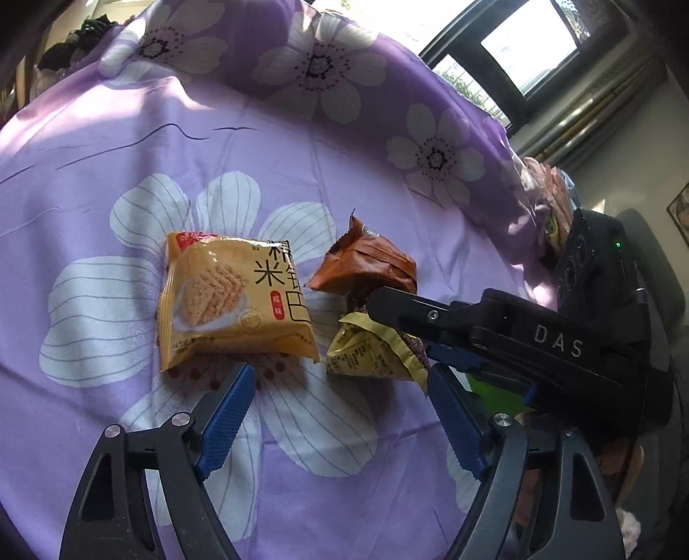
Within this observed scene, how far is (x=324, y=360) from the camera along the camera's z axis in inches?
6.50

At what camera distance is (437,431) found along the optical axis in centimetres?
17.9

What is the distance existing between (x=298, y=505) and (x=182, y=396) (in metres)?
0.082

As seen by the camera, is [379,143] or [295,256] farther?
[379,143]

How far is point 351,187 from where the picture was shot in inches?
11.65

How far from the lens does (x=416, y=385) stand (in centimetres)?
19.3

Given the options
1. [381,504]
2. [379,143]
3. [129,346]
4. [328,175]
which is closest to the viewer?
[129,346]

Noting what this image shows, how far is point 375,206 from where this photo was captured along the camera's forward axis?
0.301 m

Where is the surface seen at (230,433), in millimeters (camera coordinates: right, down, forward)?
(-41, 51, 82)

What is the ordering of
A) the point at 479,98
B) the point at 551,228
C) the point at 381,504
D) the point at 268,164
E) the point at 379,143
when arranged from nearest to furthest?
1. the point at 381,504
2. the point at 268,164
3. the point at 379,143
4. the point at 551,228
5. the point at 479,98

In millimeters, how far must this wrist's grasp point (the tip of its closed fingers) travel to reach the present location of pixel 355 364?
21

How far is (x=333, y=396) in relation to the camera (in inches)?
6.09

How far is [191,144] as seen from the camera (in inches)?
7.37

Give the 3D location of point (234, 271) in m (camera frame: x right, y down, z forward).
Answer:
(-0.056, -0.012, 0.130)

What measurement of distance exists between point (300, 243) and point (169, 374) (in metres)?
0.136

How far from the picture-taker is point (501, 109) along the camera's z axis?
0.939 m

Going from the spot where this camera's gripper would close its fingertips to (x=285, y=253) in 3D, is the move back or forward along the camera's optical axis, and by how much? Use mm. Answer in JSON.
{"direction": "forward", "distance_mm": 24}

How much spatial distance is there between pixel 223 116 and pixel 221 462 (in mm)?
327

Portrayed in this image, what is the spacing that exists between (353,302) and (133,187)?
0.601 ft

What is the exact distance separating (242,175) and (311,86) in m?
0.279

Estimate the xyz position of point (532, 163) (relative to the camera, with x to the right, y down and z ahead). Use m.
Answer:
(0.626, -0.433, 0.630)

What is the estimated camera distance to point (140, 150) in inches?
5.83

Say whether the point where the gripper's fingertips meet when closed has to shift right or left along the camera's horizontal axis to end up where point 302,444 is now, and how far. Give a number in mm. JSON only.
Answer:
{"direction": "left", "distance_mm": 21}

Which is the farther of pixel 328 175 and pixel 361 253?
pixel 328 175

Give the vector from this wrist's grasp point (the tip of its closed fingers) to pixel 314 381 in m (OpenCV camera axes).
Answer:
(-0.016, 0.018, 0.023)

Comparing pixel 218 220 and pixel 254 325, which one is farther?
pixel 218 220

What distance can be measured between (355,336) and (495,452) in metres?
0.102
